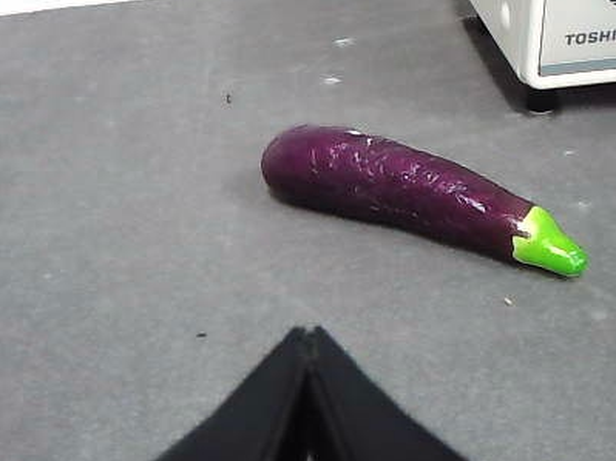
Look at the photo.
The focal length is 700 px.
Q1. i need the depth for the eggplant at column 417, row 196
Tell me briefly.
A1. The camera sees the eggplant at column 417, row 196 at a depth of 33.0cm.

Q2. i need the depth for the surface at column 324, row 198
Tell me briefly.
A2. The camera sees the surface at column 324, row 198 at a depth of 36.0cm.

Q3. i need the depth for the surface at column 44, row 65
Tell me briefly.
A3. The camera sees the surface at column 44, row 65 at a depth of 60.2cm.

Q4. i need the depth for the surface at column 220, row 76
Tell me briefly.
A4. The camera sees the surface at column 220, row 76 at a depth of 54.4cm.

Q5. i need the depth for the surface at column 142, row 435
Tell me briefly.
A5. The camera sees the surface at column 142, row 435 at a depth of 26.7cm.

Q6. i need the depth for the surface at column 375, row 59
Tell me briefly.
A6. The camera sees the surface at column 375, row 59 at a depth of 53.7cm.

